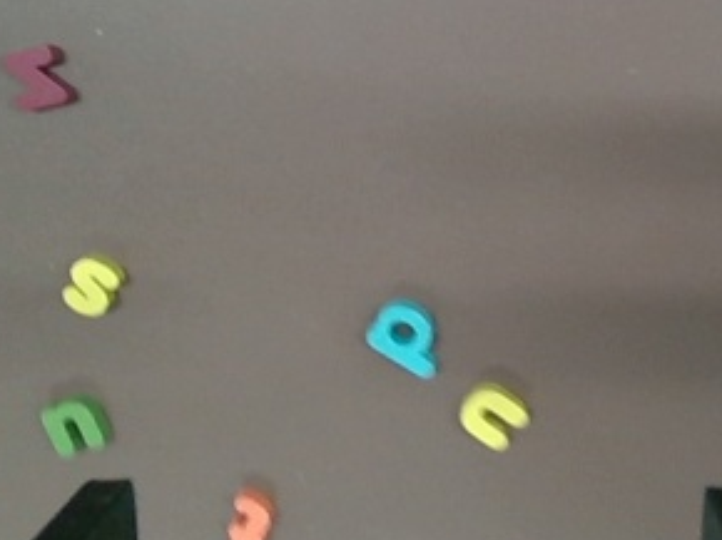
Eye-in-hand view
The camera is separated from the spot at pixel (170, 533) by 47.5cm.
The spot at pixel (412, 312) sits 41.2cm from the camera.
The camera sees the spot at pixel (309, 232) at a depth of 41.4cm.
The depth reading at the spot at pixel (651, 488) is 42.9cm.
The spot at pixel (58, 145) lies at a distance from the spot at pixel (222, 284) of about 9.0cm.
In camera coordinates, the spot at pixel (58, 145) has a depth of 41.9cm.
